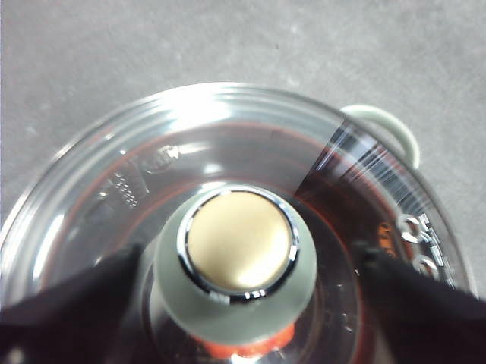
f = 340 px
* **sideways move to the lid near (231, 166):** Left 12 millimeters
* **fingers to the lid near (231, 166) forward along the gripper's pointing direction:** 119 millimeters
